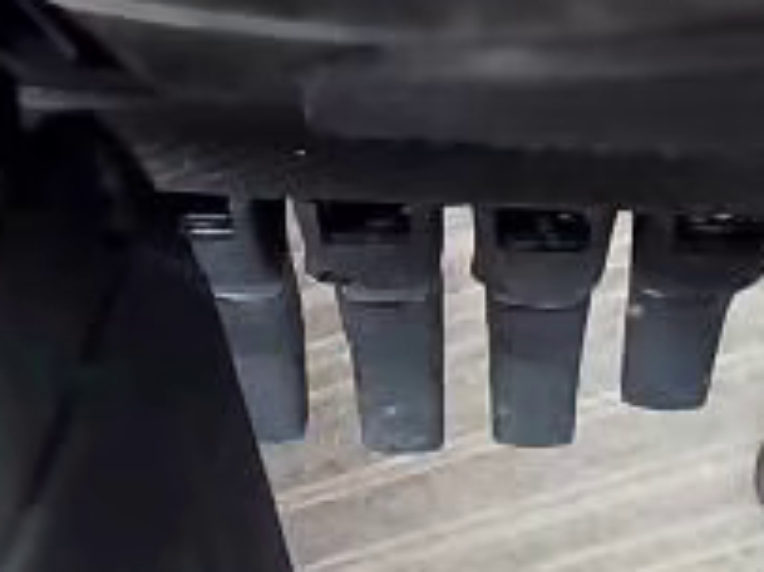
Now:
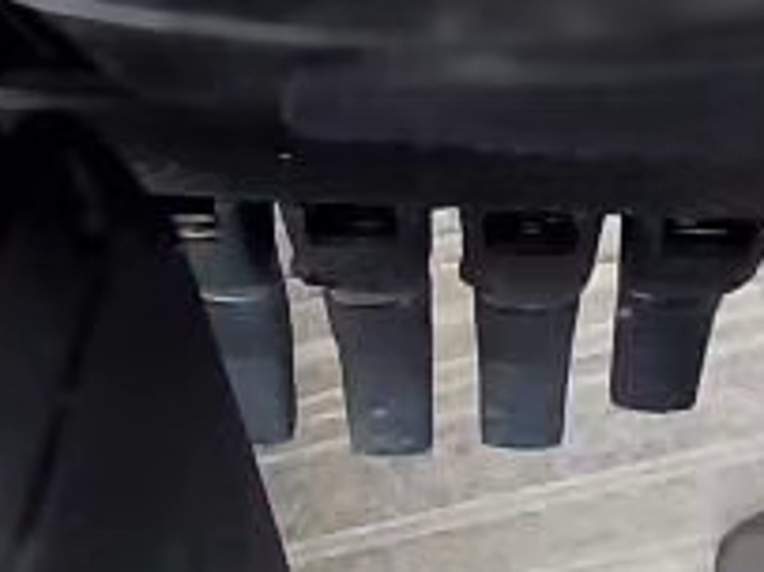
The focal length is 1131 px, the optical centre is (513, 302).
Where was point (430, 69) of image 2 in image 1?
on the gripper
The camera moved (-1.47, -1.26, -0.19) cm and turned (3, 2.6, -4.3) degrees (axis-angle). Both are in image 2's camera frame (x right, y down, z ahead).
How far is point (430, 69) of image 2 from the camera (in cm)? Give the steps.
Same point in image 1: it moves with the camera, so can't triangulate
Estimated depth ≈ 6.5 cm
